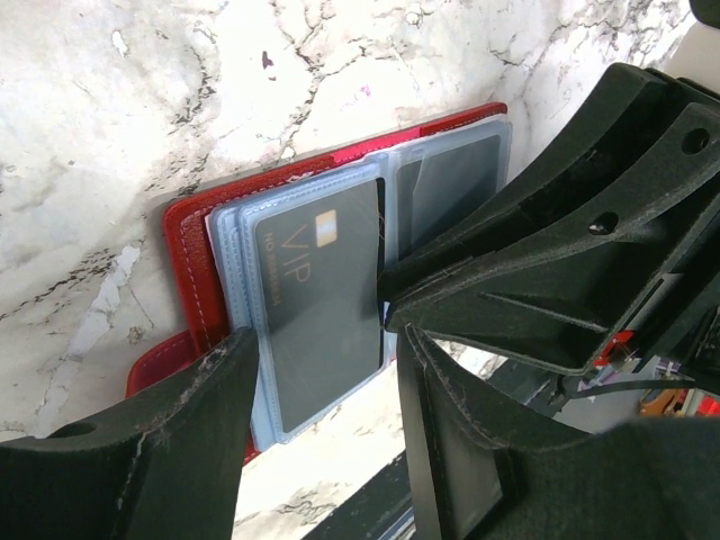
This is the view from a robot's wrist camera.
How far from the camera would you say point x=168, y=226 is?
12.7 centimetres or so.
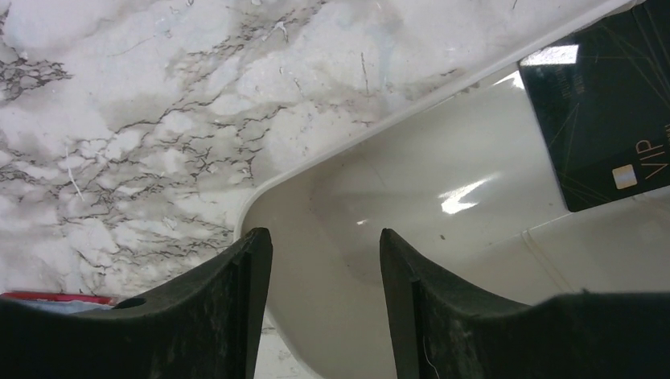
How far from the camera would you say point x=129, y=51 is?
21.7 centimetres or so.
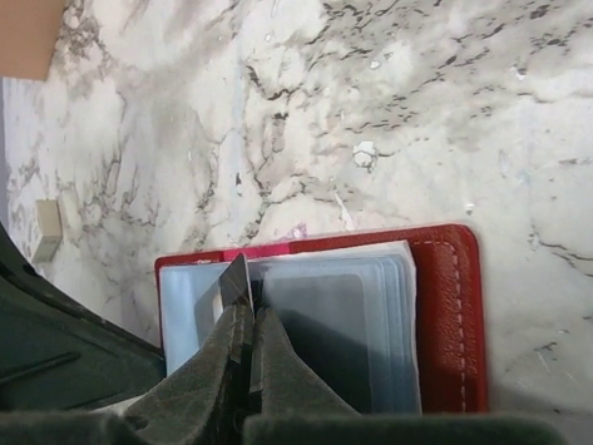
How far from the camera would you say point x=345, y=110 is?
14.1 centimetres or so.
